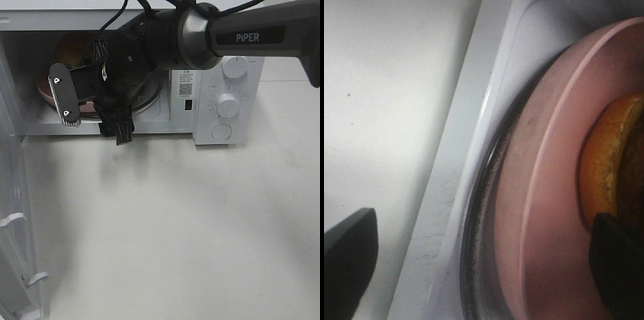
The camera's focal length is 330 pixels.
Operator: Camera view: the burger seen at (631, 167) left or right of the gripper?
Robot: right
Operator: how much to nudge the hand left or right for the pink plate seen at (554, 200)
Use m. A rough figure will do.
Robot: right 0.04
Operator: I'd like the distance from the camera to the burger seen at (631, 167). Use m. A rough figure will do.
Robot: 0.18
